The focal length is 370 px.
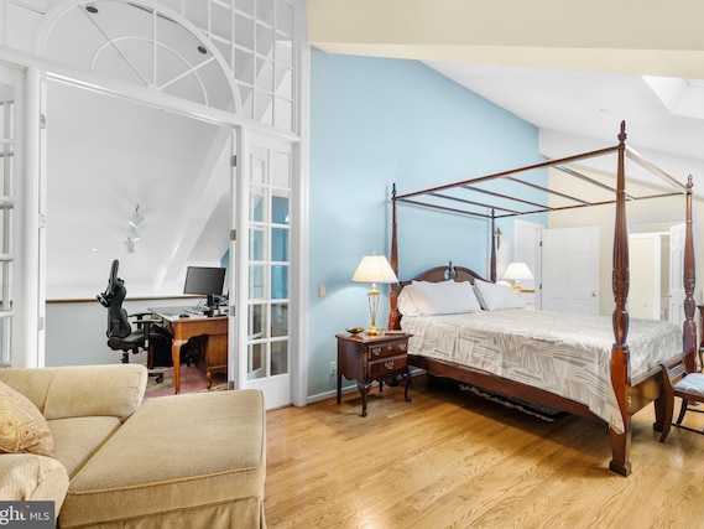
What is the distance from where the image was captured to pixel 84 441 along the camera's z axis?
1.60 meters

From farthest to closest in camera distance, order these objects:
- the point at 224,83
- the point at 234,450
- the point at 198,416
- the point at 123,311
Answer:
the point at 123,311 → the point at 224,83 → the point at 198,416 → the point at 234,450

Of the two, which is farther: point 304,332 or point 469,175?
point 469,175

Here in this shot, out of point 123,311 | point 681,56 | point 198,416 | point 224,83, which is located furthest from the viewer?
point 123,311

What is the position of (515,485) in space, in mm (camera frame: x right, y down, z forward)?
(917, 1232, 2042)

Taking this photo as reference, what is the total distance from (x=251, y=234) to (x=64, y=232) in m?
3.00

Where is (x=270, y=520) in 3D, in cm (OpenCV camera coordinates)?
(-39, 122, 178)

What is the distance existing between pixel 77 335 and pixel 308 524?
427cm

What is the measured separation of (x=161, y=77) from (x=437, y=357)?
3253 millimetres

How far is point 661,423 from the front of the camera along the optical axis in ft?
8.68

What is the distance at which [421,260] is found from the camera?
4336 millimetres

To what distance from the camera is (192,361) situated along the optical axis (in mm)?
4690

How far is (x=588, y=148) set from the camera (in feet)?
17.4

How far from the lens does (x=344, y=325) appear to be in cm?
358

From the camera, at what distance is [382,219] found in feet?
12.8

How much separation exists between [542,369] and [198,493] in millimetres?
2274

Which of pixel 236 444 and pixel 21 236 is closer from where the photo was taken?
pixel 236 444

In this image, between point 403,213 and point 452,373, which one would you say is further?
point 403,213

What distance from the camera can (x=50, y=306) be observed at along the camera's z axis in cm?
448

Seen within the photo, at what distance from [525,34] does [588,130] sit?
319 cm

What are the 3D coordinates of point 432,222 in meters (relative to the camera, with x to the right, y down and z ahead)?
(0.99, -0.51, 4.49)

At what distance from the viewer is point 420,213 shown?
4329 millimetres

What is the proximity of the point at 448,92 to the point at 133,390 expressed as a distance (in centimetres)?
454
